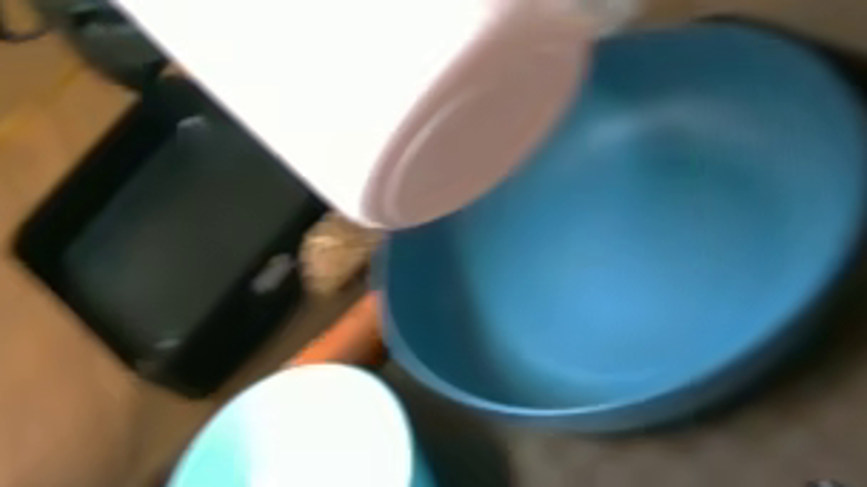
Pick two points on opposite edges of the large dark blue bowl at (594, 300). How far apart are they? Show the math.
True span ≈ 19.3 cm
Edges: (469, 404), (828, 70)
Apparent span = √((828 - 469)² + (404 - 70)²) = 490 px
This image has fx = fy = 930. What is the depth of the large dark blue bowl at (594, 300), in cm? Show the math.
Distance from the camera = focal length · true span / apparent span = 930 · 19.3 / 490 = 36.6 cm
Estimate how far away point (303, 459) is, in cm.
41.6
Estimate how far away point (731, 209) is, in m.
0.392
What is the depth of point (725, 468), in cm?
32.7
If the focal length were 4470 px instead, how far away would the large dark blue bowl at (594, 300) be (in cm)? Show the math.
Distance from the camera = focal length · true span / apparent span = 4470 · 19.3 / 490 = 176.1 cm
